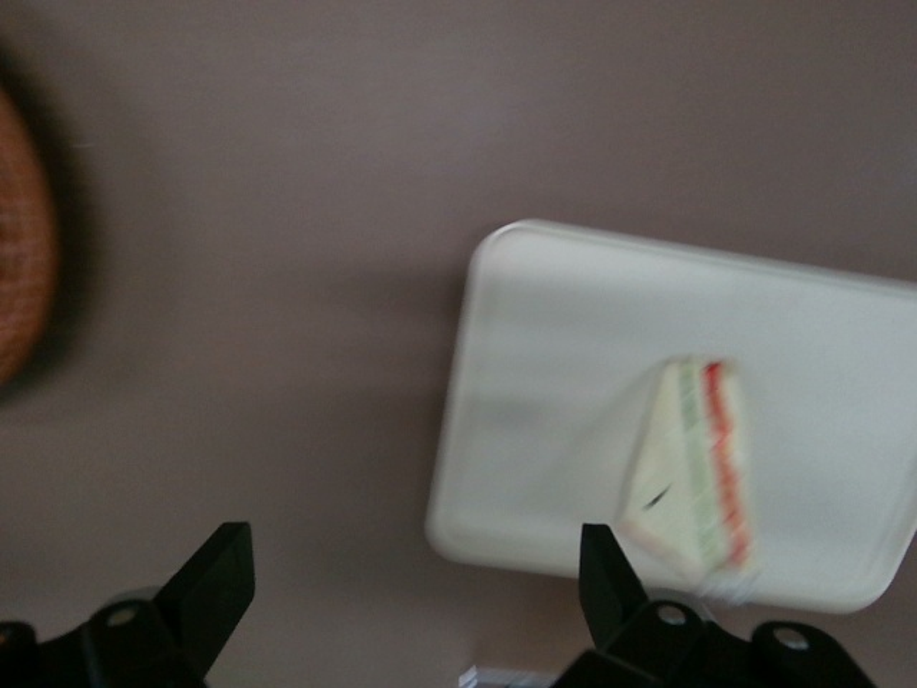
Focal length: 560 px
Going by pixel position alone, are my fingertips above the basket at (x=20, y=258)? No
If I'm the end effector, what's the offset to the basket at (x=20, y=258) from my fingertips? Left by 0.251 meters, up by 0.079 meters, forward by 0.184 meters
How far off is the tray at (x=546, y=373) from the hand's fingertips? Approx. 0.254 meters
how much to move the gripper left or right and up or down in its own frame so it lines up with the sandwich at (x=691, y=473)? Right by 0.170 meters, down by 0.067 meters
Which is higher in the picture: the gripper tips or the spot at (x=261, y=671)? The gripper tips
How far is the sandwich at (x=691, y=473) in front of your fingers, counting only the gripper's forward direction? Approx. 0.207 meters
